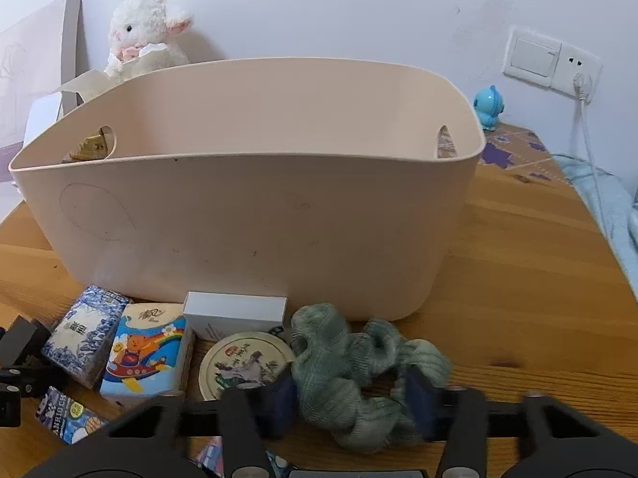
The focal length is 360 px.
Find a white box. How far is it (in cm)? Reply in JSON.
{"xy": [234, 312], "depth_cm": 18.2}
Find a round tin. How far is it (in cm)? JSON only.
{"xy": [246, 365], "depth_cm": 17.2}
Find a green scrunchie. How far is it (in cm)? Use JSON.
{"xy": [356, 374], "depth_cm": 17.1}
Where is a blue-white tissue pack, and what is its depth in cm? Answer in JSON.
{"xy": [87, 331], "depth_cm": 17.2}
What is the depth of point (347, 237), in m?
0.155
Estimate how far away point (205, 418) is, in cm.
8.3
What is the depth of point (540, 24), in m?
0.387
